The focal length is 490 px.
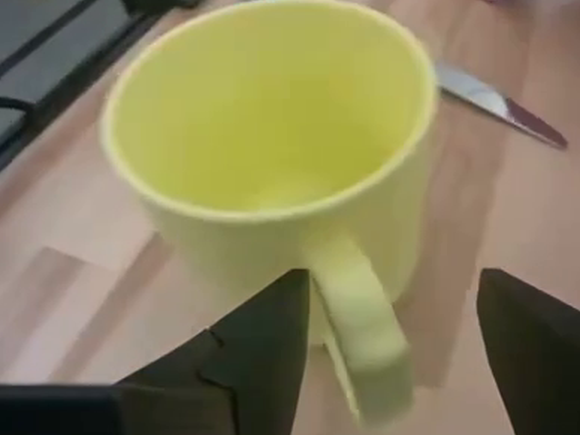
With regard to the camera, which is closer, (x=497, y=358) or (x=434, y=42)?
(x=497, y=358)

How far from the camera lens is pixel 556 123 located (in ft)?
0.73

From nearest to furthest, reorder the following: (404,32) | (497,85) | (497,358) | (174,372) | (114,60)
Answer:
1. (174,372)
2. (497,358)
3. (404,32)
4. (497,85)
5. (114,60)

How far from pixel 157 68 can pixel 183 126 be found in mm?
21

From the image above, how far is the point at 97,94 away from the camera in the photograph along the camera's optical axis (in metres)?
0.28

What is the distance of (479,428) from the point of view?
151 millimetres

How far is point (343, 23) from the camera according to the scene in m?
0.15

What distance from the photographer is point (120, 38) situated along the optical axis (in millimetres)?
317

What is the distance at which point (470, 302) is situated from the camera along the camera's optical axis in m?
0.18

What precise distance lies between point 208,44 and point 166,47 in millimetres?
14

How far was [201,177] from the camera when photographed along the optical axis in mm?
176

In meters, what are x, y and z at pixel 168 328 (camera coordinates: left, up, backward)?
(0.045, -0.042, -0.191)

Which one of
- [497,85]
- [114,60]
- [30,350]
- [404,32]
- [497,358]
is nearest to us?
[497,358]

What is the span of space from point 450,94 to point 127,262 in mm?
175

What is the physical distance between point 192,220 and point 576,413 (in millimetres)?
84

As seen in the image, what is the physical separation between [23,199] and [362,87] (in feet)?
0.57

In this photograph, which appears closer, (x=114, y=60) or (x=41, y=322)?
(x=41, y=322)

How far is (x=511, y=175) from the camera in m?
0.21

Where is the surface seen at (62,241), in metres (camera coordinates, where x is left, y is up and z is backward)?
(0.099, -0.010, -0.225)

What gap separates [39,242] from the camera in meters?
0.23

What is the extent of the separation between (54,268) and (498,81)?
23.0 centimetres

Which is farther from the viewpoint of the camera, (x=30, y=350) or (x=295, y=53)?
(x=30, y=350)

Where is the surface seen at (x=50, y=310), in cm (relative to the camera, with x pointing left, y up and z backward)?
(9.4, -3.6, -20.4)
